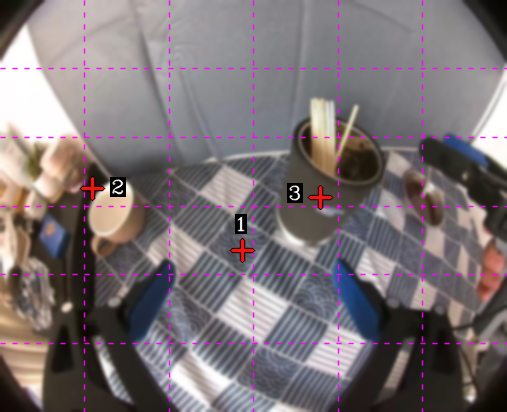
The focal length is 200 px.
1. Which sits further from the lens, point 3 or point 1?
point 1
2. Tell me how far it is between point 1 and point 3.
roughly 0.157 meters
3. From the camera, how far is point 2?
roughly 0.289 meters
